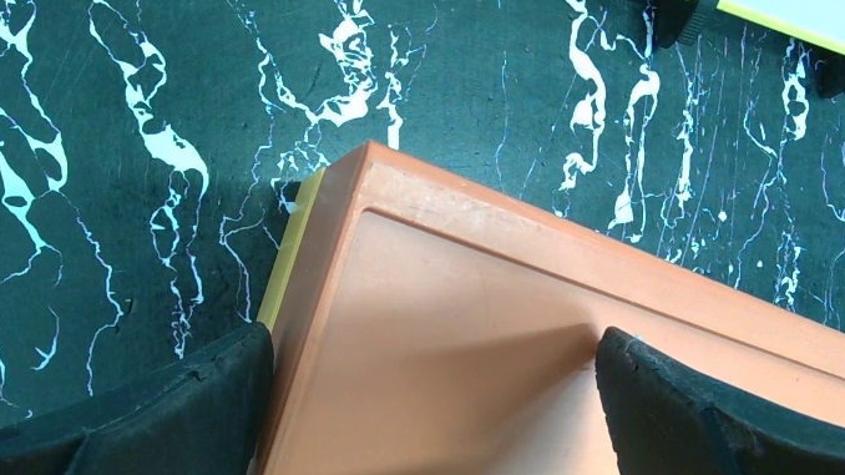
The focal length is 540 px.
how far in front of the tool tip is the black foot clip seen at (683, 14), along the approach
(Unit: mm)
221 mm.

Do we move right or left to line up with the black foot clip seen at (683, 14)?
Right.

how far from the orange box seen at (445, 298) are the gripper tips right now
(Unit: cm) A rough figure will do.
2 cm.

